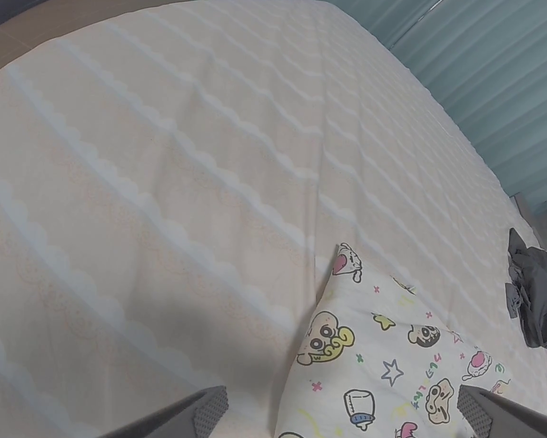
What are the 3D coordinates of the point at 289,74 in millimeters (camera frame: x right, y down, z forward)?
(17, -251, 411)

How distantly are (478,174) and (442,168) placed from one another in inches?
15.88

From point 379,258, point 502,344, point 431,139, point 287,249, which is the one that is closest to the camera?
point 287,249

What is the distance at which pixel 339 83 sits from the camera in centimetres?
48.6

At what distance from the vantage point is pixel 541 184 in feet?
3.517

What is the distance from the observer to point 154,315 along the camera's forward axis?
166 millimetres

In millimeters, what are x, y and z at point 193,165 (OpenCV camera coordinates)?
(-77, -52, 244)

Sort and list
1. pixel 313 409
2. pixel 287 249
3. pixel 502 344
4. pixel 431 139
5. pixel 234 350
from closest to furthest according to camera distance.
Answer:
pixel 313 409
pixel 234 350
pixel 287 249
pixel 502 344
pixel 431 139

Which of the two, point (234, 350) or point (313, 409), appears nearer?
point (313, 409)

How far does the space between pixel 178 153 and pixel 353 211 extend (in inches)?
8.24

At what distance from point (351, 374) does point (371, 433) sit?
55 mm

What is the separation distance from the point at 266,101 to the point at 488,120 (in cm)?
145.8

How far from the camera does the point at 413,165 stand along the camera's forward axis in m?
0.465

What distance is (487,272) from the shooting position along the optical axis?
421 mm

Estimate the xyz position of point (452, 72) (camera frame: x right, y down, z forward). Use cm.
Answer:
(87.8, -84.3, 101.7)

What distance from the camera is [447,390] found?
17.0 centimetres

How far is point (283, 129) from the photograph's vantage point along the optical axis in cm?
32.5

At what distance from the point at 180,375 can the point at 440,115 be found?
1.162 metres

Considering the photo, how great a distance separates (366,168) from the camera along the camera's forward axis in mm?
370

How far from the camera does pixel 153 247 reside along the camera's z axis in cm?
19.2

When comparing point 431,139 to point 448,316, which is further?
point 431,139

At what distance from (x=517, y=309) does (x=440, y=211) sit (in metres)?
0.423

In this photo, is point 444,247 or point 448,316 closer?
point 448,316
